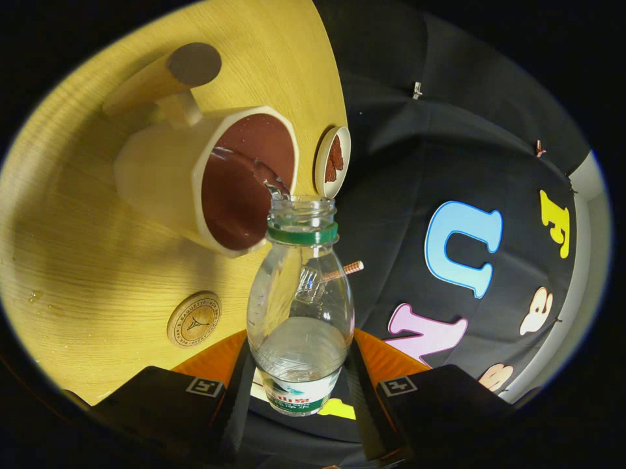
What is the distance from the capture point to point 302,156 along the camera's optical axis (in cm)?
39.7

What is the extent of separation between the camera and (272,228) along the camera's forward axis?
0.093 m

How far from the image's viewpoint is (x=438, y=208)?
0.626 metres

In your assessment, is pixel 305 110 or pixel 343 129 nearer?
pixel 305 110

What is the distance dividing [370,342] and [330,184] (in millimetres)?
514

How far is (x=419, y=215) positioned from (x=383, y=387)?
2.211 feet

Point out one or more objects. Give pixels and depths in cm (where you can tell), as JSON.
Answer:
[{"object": "pale yellow wood-grain tabletop", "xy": [75, 247]}, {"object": "green neck ring", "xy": [303, 236]}, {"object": "round grey-brown coaster", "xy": [195, 320], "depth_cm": 23.8}]

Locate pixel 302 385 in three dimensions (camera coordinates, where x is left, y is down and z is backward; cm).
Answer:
(0.5, 9.6, -9.0)

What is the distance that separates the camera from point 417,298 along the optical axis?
0.574m

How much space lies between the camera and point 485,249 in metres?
0.551

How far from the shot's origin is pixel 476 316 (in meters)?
0.506

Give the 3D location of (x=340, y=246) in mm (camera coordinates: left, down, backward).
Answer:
(-86, 43, -670)

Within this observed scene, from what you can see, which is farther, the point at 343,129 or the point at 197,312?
the point at 343,129

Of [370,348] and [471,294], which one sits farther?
[471,294]

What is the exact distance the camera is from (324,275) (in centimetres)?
9.3

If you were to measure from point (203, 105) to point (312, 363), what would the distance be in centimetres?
25.3

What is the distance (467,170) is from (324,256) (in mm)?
855

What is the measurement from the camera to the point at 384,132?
744mm
